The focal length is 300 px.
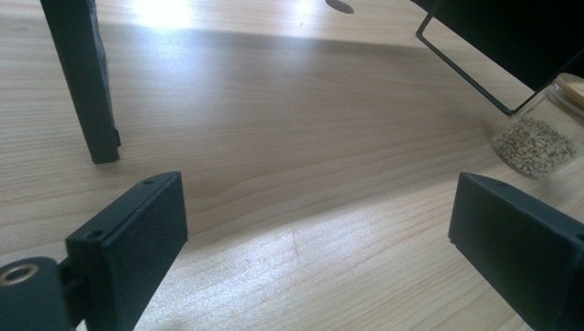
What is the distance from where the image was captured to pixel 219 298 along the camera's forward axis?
0.126m

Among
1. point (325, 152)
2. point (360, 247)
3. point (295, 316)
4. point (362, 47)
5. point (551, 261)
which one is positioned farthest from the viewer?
point (362, 47)

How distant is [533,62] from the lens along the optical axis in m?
0.456

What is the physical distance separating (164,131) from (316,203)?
0.328ft

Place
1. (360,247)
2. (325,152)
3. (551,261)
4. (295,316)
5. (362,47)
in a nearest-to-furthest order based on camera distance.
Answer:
(551,261)
(295,316)
(360,247)
(325,152)
(362,47)

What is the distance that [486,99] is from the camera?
347 mm

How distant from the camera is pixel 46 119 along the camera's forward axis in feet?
0.530

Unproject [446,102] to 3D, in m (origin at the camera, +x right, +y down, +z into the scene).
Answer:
(0.162, -0.066, 0.311)

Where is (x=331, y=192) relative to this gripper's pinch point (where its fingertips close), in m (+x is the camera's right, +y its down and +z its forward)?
(0.014, 0.009, 0.070)

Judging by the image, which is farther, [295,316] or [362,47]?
[362,47]

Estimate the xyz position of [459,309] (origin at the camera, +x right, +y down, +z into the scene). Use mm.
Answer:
(87, 74, 154)

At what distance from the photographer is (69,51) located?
0.346 feet

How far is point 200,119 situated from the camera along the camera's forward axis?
0.194 meters

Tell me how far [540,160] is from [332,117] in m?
0.177

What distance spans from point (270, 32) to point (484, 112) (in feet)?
0.799

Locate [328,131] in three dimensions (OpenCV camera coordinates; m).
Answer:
(0.027, -0.025, 0.223)

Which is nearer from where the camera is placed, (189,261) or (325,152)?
(189,261)

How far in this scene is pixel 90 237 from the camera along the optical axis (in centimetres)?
6.2

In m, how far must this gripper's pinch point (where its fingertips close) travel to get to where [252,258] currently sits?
0.054

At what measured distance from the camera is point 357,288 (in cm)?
14.6

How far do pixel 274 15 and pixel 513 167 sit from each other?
28.5 cm

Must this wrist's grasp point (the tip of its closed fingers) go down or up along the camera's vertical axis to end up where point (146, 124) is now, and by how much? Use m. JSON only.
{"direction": "up", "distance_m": 0.032}

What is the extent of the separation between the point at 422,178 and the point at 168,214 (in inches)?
7.23

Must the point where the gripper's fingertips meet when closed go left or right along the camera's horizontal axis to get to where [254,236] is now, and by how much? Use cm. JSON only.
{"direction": "left", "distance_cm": 2.9}

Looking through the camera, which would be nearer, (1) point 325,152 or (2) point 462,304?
(2) point 462,304

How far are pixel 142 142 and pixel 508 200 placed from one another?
0.170m

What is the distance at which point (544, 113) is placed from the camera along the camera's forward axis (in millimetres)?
240
